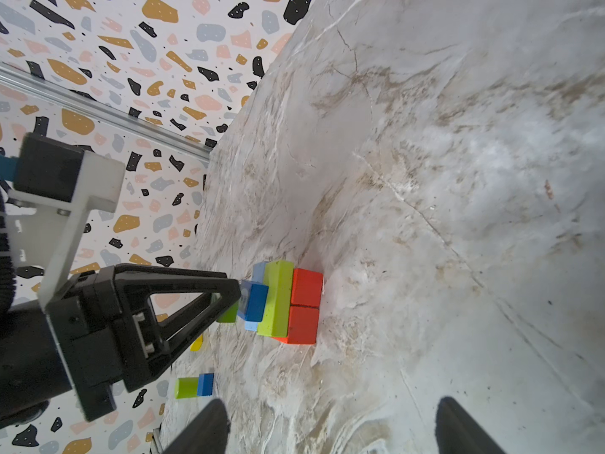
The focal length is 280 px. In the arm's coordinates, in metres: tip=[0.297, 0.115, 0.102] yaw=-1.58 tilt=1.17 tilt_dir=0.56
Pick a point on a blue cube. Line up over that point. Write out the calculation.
Blue cube: at (252, 290)
Going straight down, the gripper lands at: (465, 402)
Offset right in the image: about -0.141 m
Offset up in the image: about 0.078 m
Image right, in the arm's axes = (cos(yaw), sin(yaw)) = (cos(-1.58), sin(-1.58)) = (-0.009, -1.000)
Image up, in the arm's axes = (-sin(yaw), cos(yaw)) = (1.000, -0.009)
Move = offset right * image right + offset up * image up = -0.141 * (-0.009, -1.000) + 0.078 * (1.000, -0.009) = (0.079, 0.140) m
Target = tip + move = (0.297, 0.115) + (0.079, 0.140) = (0.376, 0.255) m
Distance to move = sqrt(0.079^2 + 0.140^2) = 0.161 m
Lined up already (within 0.02 m)? 0.161 >= 0.02, so no
